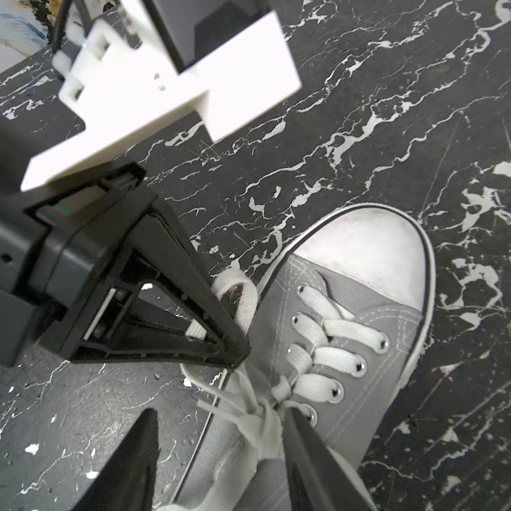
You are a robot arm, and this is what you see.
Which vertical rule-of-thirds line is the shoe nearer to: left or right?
Right

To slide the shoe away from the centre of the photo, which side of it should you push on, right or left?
Left

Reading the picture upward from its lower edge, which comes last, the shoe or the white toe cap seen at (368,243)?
The white toe cap

